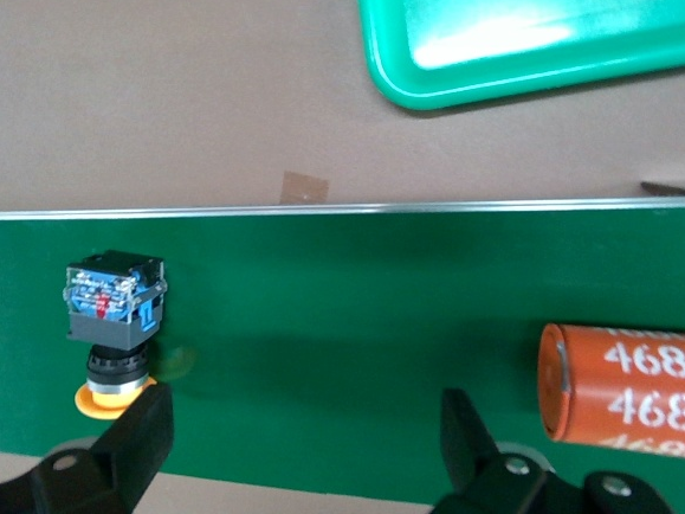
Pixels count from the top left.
jaw tip to the green tray @ (473, 23) distance: 206 millimetres.
